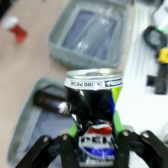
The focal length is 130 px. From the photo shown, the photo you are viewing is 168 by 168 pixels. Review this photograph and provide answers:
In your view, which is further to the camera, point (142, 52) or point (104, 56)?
point (142, 52)

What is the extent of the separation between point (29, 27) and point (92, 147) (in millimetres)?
526

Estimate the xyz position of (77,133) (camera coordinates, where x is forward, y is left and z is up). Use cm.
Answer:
(11.2, 0.6, -4.6)

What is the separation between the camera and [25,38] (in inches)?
17.91

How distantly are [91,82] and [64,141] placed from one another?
53 millimetres

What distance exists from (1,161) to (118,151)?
1.598 feet

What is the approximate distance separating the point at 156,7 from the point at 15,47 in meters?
0.920

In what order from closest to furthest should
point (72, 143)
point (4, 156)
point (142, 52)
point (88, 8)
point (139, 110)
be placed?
point (72, 143) < point (4, 156) < point (88, 8) < point (139, 110) < point (142, 52)

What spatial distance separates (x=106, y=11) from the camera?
1.505 feet

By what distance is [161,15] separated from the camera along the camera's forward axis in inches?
21.95

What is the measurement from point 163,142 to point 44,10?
2.764 ft

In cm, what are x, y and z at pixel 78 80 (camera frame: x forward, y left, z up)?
(10.8, 0.4, 0.3)

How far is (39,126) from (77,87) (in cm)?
33.1

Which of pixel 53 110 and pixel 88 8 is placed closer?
pixel 53 110

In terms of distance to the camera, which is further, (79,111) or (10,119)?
(10,119)

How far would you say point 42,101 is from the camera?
1.142 feet

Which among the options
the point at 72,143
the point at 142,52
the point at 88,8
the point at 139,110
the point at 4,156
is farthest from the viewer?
the point at 142,52

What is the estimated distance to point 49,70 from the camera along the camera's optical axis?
426 millimetres

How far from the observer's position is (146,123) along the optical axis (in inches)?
20.85

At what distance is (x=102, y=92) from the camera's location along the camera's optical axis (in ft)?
0.342

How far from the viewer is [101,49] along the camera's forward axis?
0.438 metres

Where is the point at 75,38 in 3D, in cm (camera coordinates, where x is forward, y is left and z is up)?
(44.6, 3.0, 16.7)

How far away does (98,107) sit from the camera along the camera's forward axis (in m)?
0.108
